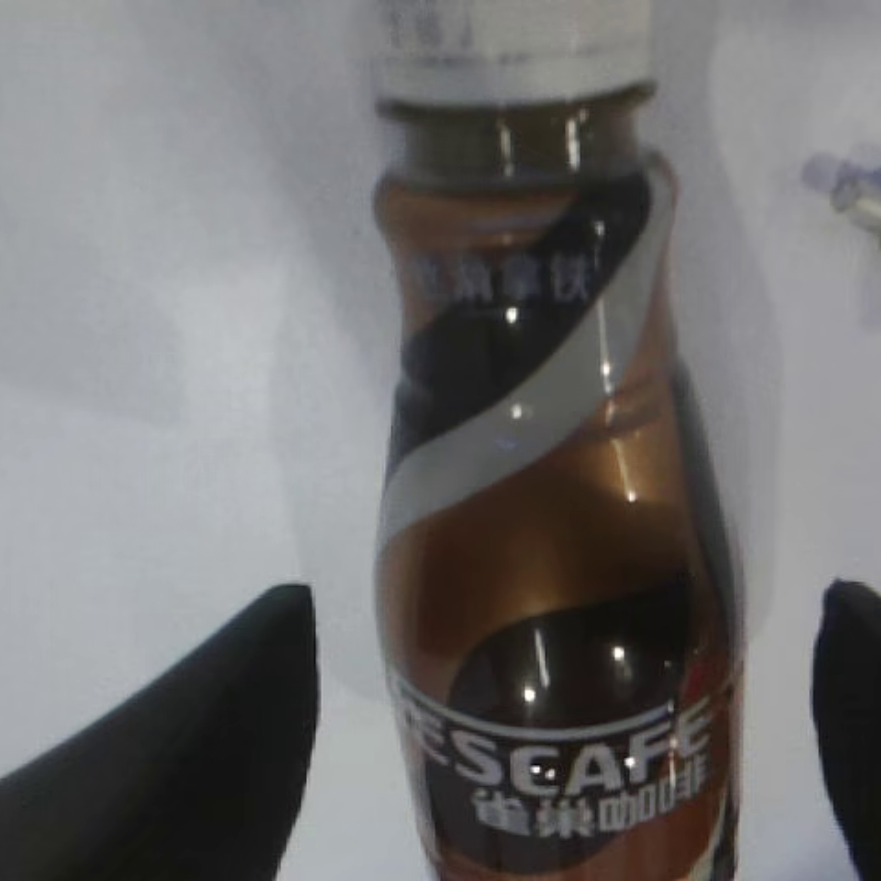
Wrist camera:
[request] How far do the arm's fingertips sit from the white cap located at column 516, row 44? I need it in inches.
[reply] Roughly 3 inches.
